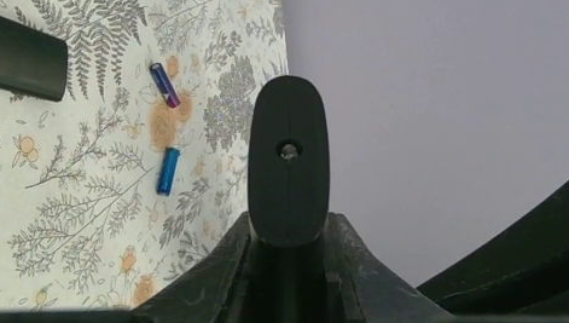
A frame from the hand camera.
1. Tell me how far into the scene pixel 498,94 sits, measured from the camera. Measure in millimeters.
742 mm
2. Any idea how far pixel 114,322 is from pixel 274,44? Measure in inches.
28.5 in
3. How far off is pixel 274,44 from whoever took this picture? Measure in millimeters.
736 mm
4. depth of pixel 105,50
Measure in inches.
14.9 in
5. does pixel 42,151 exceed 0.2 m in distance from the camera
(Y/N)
Y
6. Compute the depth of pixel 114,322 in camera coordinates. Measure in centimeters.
3.5 cm
